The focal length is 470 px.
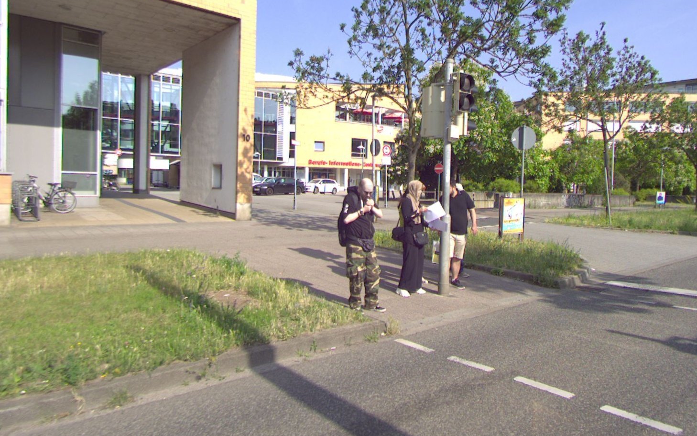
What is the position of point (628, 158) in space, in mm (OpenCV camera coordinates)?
(31924, -6516, 53537)

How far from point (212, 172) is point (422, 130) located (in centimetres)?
1197

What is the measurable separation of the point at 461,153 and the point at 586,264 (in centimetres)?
2102

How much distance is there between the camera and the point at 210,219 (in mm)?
15649

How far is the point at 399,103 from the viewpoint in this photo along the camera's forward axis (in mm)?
12428

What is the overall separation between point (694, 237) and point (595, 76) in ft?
27.9

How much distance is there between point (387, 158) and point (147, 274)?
20.1 meters

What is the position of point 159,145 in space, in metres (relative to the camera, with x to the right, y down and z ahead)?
(-18.96, -7.09, 47.65)

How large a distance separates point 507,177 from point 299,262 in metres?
31.4

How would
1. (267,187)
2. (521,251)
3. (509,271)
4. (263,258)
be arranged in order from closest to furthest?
1. (509,271)
2. (263,258)
3. (521,251)
4. (267,187)

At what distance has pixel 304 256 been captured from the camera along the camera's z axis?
9640 mm

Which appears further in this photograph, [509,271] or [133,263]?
[509,271]

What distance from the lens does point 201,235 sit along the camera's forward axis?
11975 millimetres

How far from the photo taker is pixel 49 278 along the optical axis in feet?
21.8

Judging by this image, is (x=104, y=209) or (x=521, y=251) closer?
(x=521, y=251)

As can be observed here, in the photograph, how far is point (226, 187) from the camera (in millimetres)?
16665

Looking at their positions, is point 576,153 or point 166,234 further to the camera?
point 576,153

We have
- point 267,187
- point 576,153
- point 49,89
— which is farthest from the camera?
point 576,153

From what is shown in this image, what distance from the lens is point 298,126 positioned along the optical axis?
186 feet

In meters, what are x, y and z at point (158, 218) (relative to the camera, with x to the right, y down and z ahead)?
(-6.02, 0.00, 15.12)

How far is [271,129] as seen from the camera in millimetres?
57329

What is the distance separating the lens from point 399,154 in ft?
98.2

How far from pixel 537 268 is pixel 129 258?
23.6 ft
